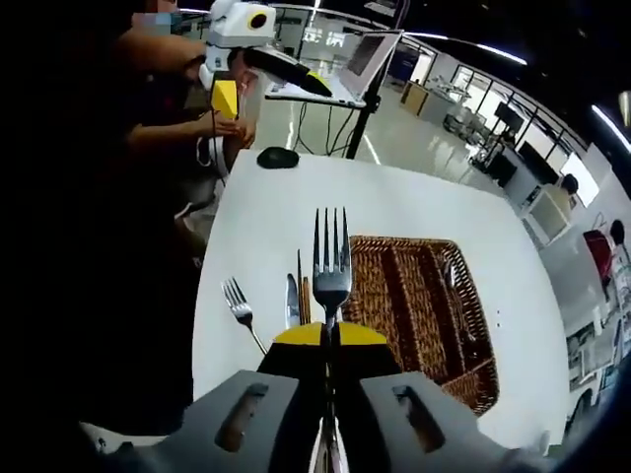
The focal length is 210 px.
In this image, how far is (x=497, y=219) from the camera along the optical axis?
60.6 centimetres

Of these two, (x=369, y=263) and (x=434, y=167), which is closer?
(x=369, y=263)

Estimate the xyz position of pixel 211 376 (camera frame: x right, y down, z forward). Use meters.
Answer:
(-0.153, 0.194, 0.191)

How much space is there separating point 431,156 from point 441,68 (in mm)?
4329

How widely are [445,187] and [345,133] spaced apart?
235.6 cm

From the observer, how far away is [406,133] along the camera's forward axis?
10.804 feet

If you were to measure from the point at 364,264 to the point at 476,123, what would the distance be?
6287mm

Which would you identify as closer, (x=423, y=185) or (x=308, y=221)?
(x=308, y=221)

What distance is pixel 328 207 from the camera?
0.424 m

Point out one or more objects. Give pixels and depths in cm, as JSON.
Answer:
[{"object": "knife", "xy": [292, 301], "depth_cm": 29.0}, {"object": "black mouse", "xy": [278, 156], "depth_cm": 45.9}, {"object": "steel fork", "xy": [331, 266], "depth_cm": 13.7}, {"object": "tray", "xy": [424, 305], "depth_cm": 32.2}, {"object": "stand", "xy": [363, 123], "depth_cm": 68.2}]

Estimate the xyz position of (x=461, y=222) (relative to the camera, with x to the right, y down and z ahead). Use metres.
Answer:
(0.390, -0.024, 0.515)

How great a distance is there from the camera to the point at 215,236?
323 millimetres

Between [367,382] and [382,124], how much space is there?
3.823 metres

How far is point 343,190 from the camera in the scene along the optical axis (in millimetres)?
468

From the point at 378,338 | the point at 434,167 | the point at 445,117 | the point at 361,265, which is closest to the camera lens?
the point at 378,338

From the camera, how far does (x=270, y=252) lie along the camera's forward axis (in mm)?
331

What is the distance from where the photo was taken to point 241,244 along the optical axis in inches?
12.86

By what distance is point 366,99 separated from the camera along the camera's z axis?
1.975 ft
